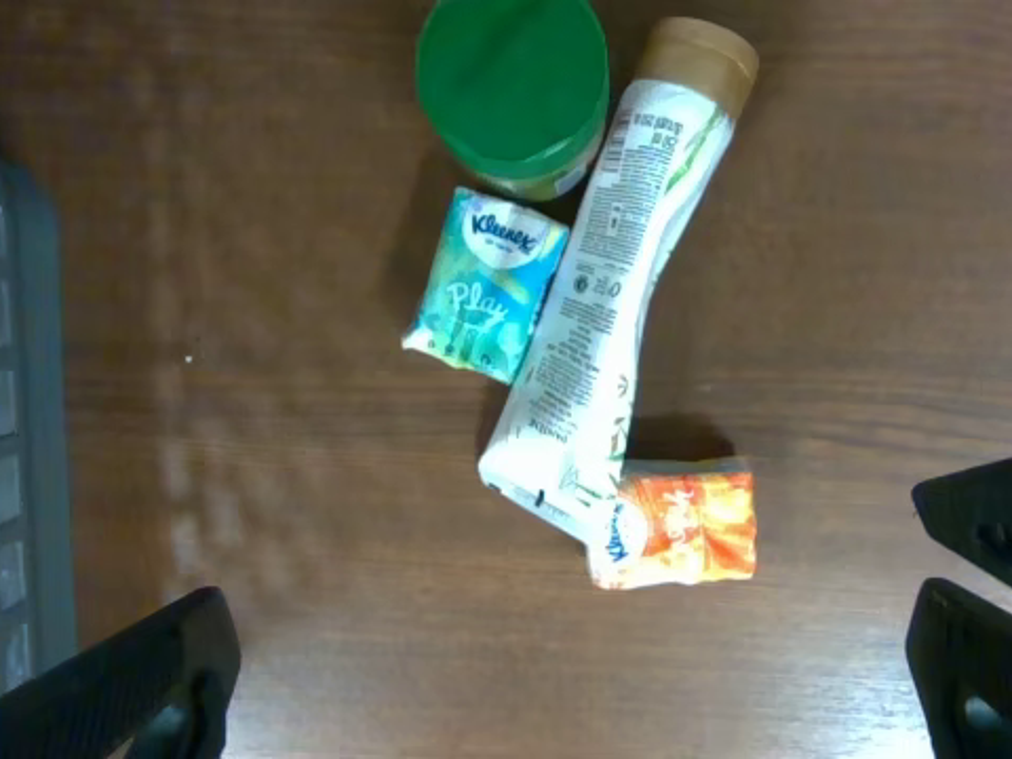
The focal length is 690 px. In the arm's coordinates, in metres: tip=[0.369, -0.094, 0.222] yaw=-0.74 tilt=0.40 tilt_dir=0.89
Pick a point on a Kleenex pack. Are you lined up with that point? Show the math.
Kleenex pack: at (498, 254)
Going straight down, the gripper lands at: (585, 437)
Error right in the picture ≈ -0.038 m
Error up in the picture ≈ 0.075 m
Picture right, in the arm's axes = (cos(yaw), sin(yaw)) = (cos(-0.74), sin(-0.74)) = (0.738, -0.674)
Picture up, in the arm's axes = (-sin(yaw), cos(yaw)) = (0.674, 0.738)
Move = error right × picture right + error up × picture up = -0.038 × (0.738, -0.674) + 0.075 × (0.674, 0.738) = (0.023, 0.081) m
Goal = tip + move = (0.369, -0.094) + (0.023, 0.081) = (0.392, -0.013) m
Distance to move = √(0.023² + 0.081²) = 0.084 m
Lined up (within 0.02 m)? 0.084 ≥ 0.02, so no
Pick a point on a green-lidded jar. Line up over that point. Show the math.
Green-lidded jar: at (513, 53)
Going straight down, the gripper lands at: (585, 437)
Error right in the picture ≈ -0.025 m
Error up in the picture ≈ 0.136 m
Picture right, in the arm's axes = (cos(yaw), sin(yaw)) = (cos(-0.74), sin(-0.74)) = (0.738, -0.674)
Picture up, in the arm's axes = (-sin(yaw), cos(yaw)) = (0.674, 0.738)
Move = error right × picture right + error up × picture up = -0.025 × (0.738, -0.674) + 0.136 × (0.674, 0.738) = (0.073, 0.117) m
Goal = tip + move = (0.369, -0.094) + (0.073, 0.117) = (0.442, 0.023) m
Distance to move = √(0.073² + 0.117²) = 0.138 m
Lined up before moving (within 0.02 m)? 0.138 ≥ 0.02, so no
